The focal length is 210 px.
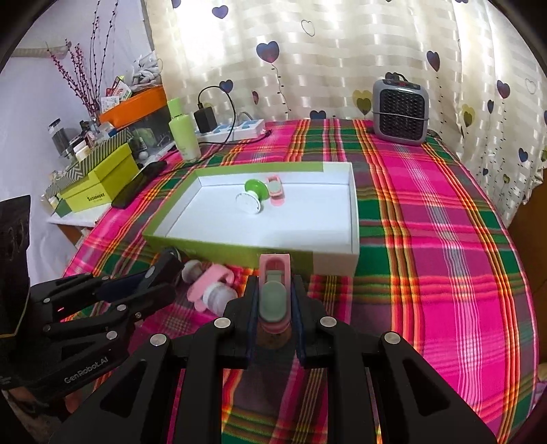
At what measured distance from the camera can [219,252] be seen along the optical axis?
198mm

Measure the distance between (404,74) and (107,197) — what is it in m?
0.818

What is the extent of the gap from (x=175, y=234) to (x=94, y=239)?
227 millimetres

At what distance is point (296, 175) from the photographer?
0.922 ft

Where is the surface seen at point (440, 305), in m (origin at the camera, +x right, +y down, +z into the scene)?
(0.149, 0.067, 0.134)

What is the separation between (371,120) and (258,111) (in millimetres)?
323

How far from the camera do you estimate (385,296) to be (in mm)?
156

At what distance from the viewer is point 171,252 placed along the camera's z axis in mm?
208

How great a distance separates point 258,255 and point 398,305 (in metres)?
0.132

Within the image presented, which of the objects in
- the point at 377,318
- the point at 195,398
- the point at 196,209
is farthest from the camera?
the point at 196,209

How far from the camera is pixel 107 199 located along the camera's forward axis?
0.402m

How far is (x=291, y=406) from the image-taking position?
111 millimetres

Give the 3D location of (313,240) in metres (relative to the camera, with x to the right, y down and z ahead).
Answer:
(0.043, 0.012, 0.215)

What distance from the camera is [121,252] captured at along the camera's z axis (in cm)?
26.3

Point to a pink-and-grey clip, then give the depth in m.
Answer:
[275,189], 0.254 m

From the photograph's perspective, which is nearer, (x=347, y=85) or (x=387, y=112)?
(x=387, y=112)

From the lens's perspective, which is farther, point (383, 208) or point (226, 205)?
point (226, 205)

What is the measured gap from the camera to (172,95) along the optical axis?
518mm
